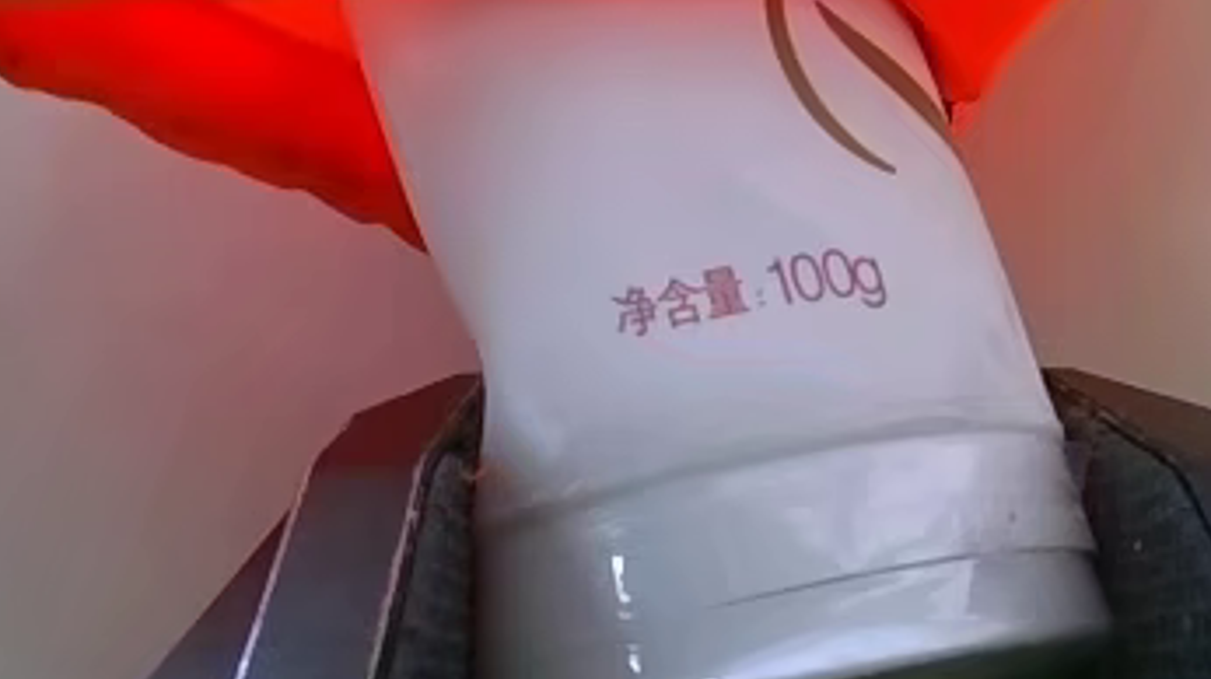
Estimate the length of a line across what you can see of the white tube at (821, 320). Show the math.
Physical span ≈ 3.4 cm
Opposite edges: (483, 382), (1010, 286)
Apparent span = √((1010 − 483)² + (382 − 286)²) = 536 px
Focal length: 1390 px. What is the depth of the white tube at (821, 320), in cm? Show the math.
Depth = focal length × physical span ÷ apparent span = 1390 × 3.4 ÷ 536 = 8.8 cm
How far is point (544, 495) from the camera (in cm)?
8.1
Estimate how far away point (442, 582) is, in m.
0.075
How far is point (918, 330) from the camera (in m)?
0.082
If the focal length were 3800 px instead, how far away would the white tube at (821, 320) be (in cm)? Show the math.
Depth = focal length × physical span ÷ apparent span = 3800 × 3.4 ÷ 536 = 24.1 cm
